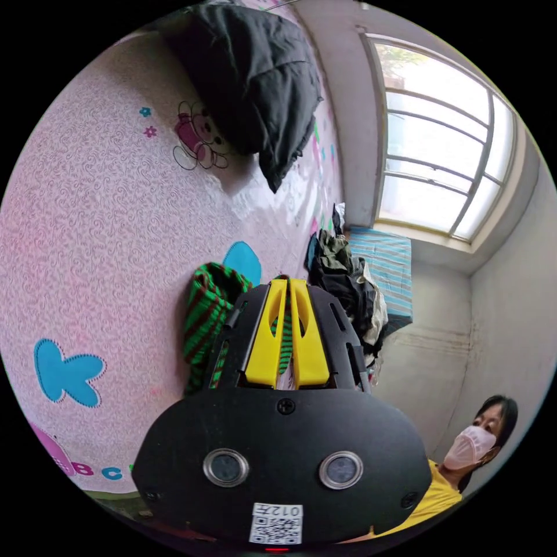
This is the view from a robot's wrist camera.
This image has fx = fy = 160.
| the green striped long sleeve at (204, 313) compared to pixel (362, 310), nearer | the green striped long sleeve at (204, 313) |
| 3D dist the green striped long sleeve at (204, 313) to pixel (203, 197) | 0.16m |
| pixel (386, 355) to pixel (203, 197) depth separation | 1.81m |
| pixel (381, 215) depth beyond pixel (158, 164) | 2.05m |
